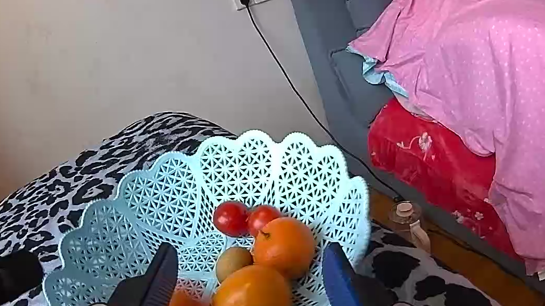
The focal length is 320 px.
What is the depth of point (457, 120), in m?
0.773
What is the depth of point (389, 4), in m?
1.046
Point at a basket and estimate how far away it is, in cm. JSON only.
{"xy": [162, 202], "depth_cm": 27.3}
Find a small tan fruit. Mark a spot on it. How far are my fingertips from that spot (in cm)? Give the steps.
Where the fingertips would meet: at (249, 258), depth ≈ 12.9 cm
Small tan fruit: at (234, 259), depth ≈ 19.1 cm
Ahead = object depth - fingertip depth = 19.1 - 12.9 = 6.2 cm
Right of the fingertips ≈ -0.8 cm
Down from the fingertips ≈ 1.8 cm
Straight-line distance = sqrt(ahead^2 + right^2 + down^2) = sqrt(6.2^2 + (-0.8)^2 + 1.8^2) = 6.5 cm
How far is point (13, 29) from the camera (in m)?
0.875
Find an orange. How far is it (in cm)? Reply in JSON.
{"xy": [251, 301], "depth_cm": 15.2}
